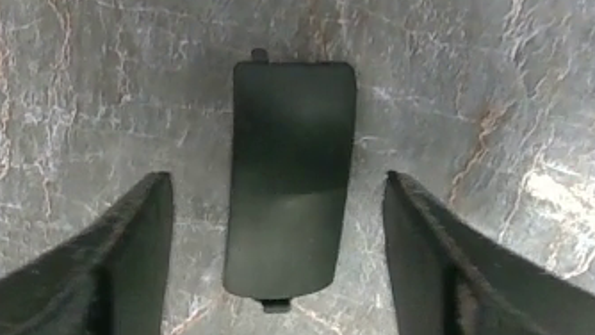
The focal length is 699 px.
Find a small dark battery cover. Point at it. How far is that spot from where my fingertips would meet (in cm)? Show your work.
Where the fingertips would meet: at (277, 195), depth ~ 14.9 cm
Small dark battery cover: at (291, 171), depth ~ 15.2 cm
Ahead = object depth - fingertip depth = 15.2 - 14.9 = 0.3 cm
Right of the fingertips ~ 0.3 cm
Down from the fingertips ~ -0.5 cm
Total distance = sqrt(ahead**2 + right**2 + down**2) = sqrt(0.3**2 + 0.3**2 + (-0.5)**2) = 0.7 cm
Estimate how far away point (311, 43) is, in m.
0.15
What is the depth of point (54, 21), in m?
0.17
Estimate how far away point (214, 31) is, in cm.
15.8
